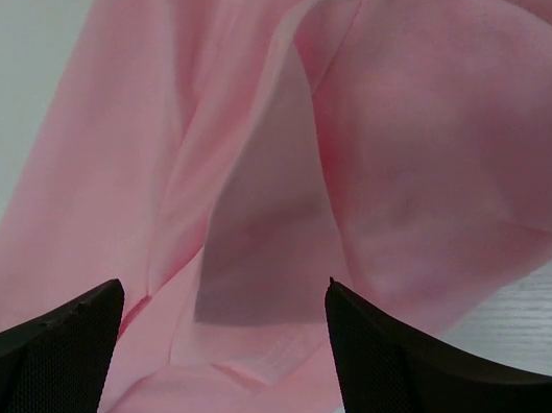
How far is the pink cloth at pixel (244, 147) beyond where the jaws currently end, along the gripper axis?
55 millimetres.

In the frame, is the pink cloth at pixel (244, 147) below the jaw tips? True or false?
False.

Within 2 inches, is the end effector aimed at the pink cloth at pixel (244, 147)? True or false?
True.

